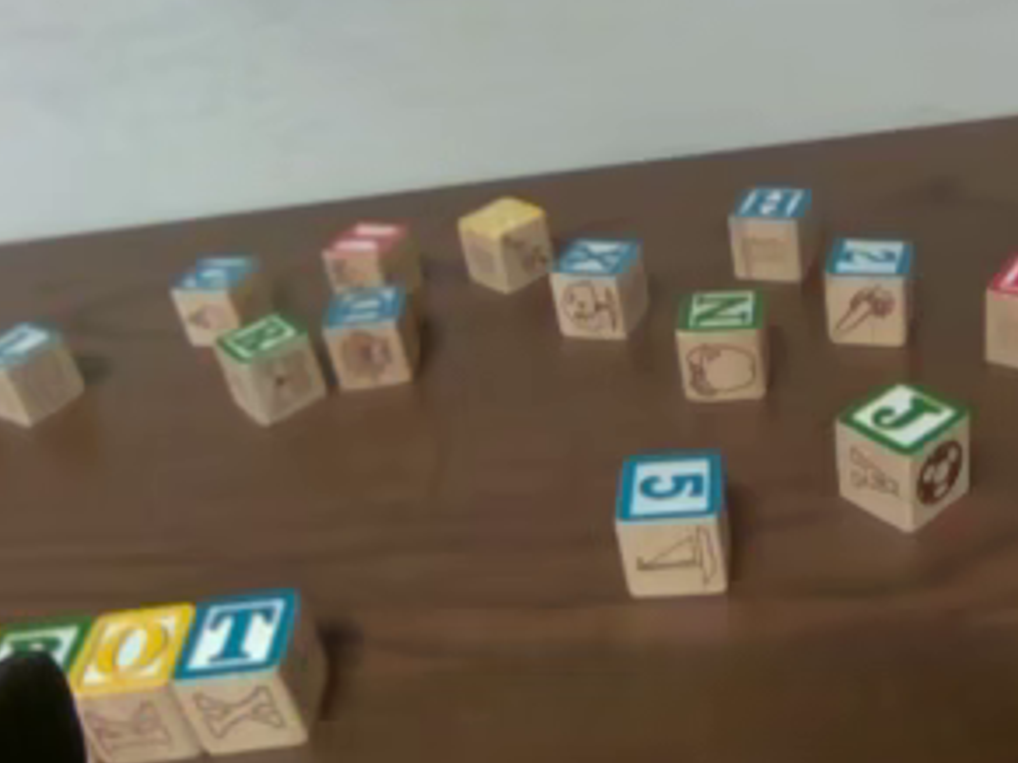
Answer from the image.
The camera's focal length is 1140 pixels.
With a dark bar growing down from the image's top, would the blue-lettered cube at (250, 670) stay uncovered longer than the block at (904, 432)?
Answer: yes
If the block at (904, 432) were pulled directly toward the blue-lettered cube at (250, 670), would it move to the left or right in the image?
Answer: left
If someone viewed this photo upside down, would the blue-lettered cube at (250, 670) look lower than the block at (904, 432) to them?
Answer: no
If the camera turned toward the block at (904, 432) and badly overshot, from which edge of the view would the block at (904, 432) leave, right or left?
Answer: left
